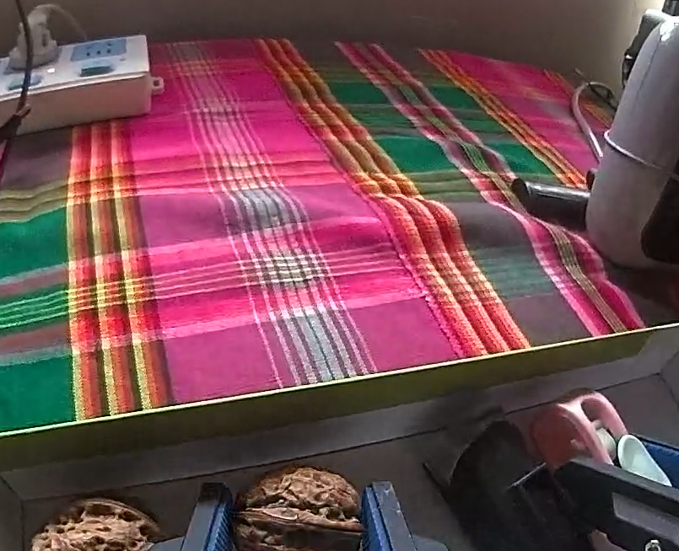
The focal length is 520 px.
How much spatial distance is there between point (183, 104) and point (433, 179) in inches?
5.67

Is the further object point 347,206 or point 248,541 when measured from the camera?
point 347,206

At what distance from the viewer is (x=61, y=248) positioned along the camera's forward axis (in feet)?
0.585

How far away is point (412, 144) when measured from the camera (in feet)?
0.934

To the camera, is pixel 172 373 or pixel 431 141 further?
pixel 431 141

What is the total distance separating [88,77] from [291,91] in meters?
0.123

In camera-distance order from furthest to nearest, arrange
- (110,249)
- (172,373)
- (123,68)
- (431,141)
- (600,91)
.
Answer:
1. (600,91)
2. (431,141)
3. (123,68)
4. (110,249)
5. (172,373)

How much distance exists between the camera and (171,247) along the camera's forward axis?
18.8cm

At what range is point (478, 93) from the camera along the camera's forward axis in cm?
37.3

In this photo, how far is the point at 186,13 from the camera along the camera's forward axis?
1.313 ft

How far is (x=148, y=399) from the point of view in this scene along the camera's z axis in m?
0.140

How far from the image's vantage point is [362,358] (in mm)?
167

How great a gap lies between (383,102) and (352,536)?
0.278m

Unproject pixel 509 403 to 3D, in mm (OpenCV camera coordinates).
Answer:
(52, 37, 148)

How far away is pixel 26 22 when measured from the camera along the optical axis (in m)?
0.232

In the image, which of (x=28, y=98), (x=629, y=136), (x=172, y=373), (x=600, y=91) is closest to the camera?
(x=172, y=373)

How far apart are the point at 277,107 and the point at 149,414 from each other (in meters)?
0.227

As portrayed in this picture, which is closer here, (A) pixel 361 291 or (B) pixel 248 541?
(B) pixel 248 541

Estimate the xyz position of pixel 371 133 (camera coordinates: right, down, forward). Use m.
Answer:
(0.019, -0.080, 0.285)

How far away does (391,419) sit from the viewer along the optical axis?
13.2 cm

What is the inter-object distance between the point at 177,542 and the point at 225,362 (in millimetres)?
74

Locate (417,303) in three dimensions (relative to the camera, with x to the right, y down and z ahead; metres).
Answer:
(0.029, 0.010, 0.191)

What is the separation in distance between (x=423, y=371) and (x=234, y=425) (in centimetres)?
4.7
